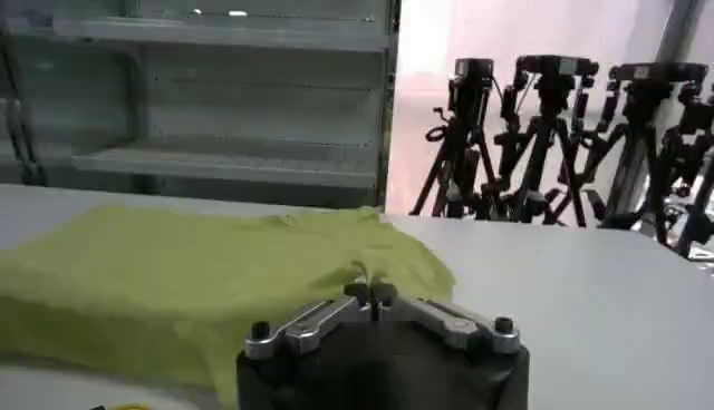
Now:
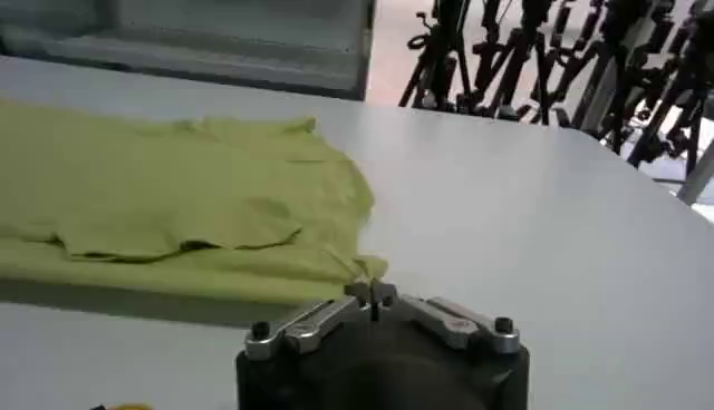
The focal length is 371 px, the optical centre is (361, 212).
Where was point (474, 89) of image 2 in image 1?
[499, 178]
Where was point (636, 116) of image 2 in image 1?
[674, 193]
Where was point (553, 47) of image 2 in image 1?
[575, 131]
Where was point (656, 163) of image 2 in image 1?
[710, 243]
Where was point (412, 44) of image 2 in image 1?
[430, 135]
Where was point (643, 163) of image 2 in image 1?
[694, 244]
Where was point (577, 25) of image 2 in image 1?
[596, 108]
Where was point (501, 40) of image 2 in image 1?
[522, 129]
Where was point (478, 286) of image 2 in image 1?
out of view
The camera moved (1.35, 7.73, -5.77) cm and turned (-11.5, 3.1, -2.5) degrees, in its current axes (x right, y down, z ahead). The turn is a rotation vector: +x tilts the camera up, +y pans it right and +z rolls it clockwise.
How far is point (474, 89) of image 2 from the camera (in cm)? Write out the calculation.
In image 1: (499, 178)
Lens distortion: small
With the camera's turn undone = (499, 178) rotated by (11.5, -3.1, 2.5) degrees = (484, 108)
Parallax in y = 108 − 89 = 19 px
Pixels from centre = 108 − 212 = -104 px
Depth = (focal length × move down − pixels from centre × move ahead) / parallax = (371 × 7.73 − (-104) × (-5.77)) / 19 = (2867.83 − 600.08) / 19 = 2267.75 / 19 = 119.4 cm
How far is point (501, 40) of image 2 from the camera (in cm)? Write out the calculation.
In image 1: (522, 129)
Lens distortion: small
With the camera's turn undone = (522, 129) rotated by (11.5, -3.1, 2.5) degrees = (514, 56)
Parallax in y = 56 − 40 = 16 px
Pixels from centre = 56 − 212 = -156 px
Depth = (focal length × move down − pixels from centre × move ahead) / parallax = (371 × 7.73 − (-156) × (-5.77)) / 16 = (2867.83 − 900.12) / 16 = 1967.71 / 16 = 123.0 cm
